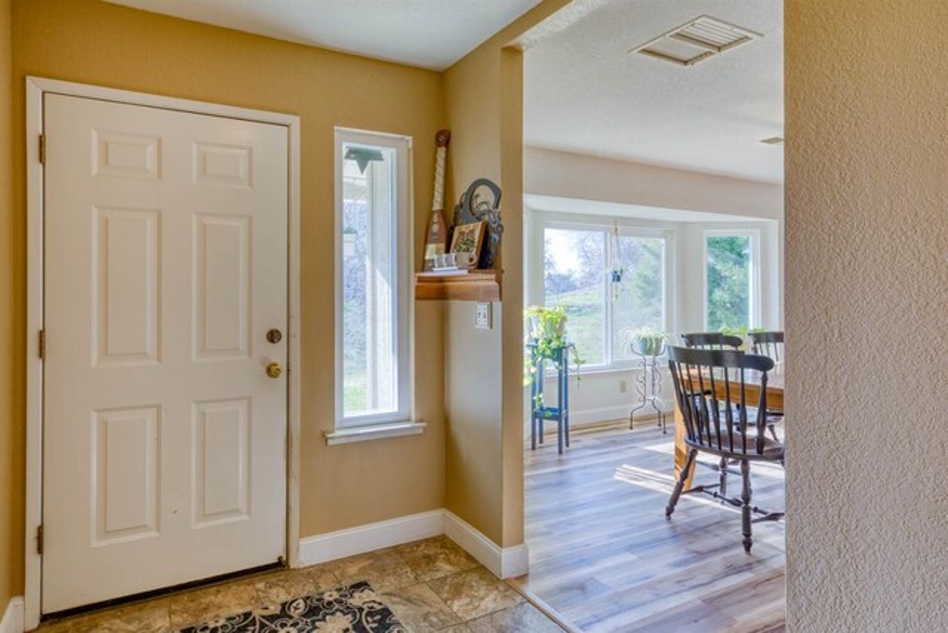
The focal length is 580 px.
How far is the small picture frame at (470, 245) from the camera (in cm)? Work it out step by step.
Edges: (483, 221), (472, 268)
Actual span ≈ 21.7 cm
Span in pixels = √((483 - 472)² + (268 - 221)²) = 48 px
Distance from the camera = focal length × actual span / span in pixels = 580 × 21.7 / 48 = 262.2 cm
